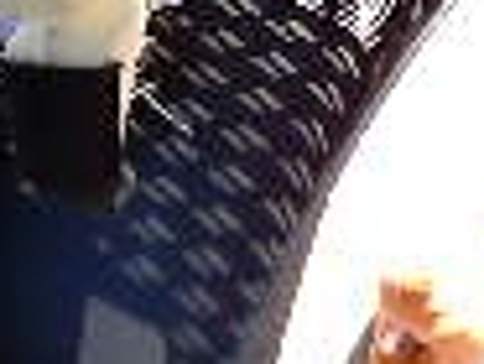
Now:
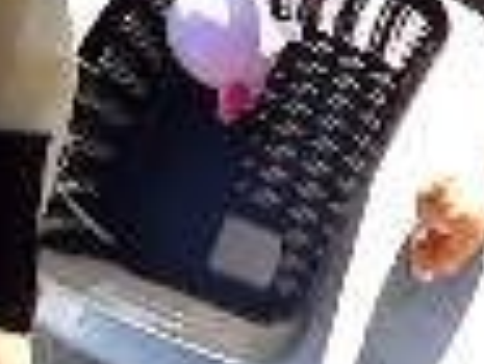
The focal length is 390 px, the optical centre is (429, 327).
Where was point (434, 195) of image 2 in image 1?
[410, 295]
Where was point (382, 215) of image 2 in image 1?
[328, 290]
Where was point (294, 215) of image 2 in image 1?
[182, 302]
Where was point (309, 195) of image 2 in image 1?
[206, 268]
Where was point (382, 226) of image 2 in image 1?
[328, 306]
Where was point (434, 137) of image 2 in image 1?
[421, 164]
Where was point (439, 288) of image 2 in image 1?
out of view
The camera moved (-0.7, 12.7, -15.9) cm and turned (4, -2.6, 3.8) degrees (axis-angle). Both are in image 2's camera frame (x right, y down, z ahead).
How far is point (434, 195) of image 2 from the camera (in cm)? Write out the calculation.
In image 1: (410, 295)
Lens distortion: too large to triangulate
Estimated depth ≈ 36.3 cm
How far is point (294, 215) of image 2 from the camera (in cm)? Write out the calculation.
In image 1: (182, 302)
Lens distortion: too large to triangulate
Estimated depth ≈ 40.2 cm
